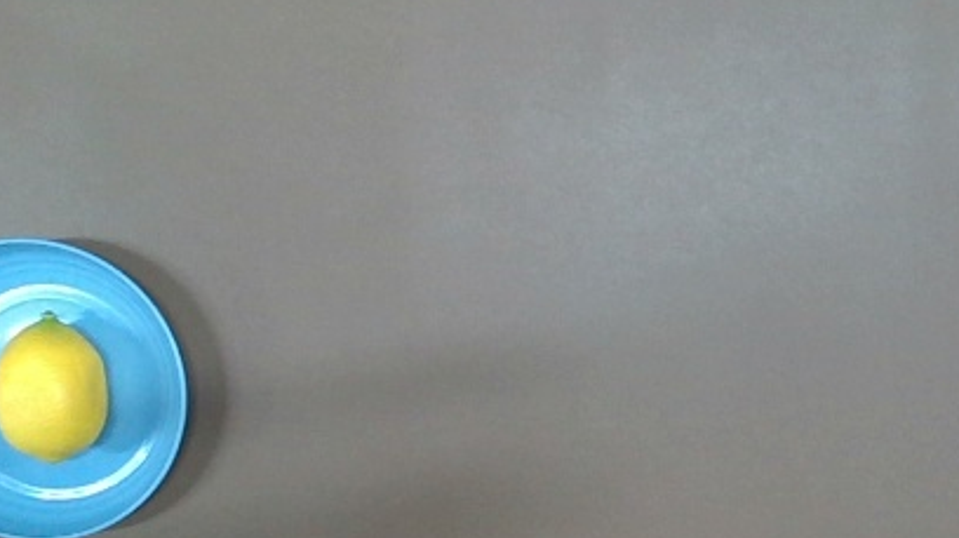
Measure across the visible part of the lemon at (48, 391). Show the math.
Physical size ≈ 7.7 cm
Opposite edges: (13, 339), (85, 446)
Size in the image = √((85 - 13)² + (446 - 339)²) = 129 px
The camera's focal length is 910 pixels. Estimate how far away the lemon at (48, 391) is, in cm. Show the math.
Distance = focal length × physical size / size in the image = 910 × 7.7 / 129 = 54.3 cm
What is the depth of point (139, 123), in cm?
58.6
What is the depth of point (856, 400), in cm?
61.3
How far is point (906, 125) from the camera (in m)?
0.594
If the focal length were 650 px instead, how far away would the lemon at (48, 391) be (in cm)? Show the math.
Distance = focal length × physical size / size in the image = 650 × 7.7 / 129 = 38.8 cm
